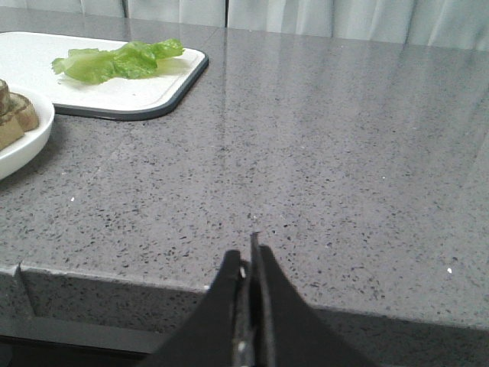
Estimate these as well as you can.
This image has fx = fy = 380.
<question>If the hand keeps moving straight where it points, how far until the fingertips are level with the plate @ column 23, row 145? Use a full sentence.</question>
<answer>Projected onto the approach axis, the distance from the fingertips to the plate @ column 23, row 145 comes to 143mm.</answer>
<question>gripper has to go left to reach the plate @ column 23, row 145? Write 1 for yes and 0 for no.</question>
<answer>1</answer>
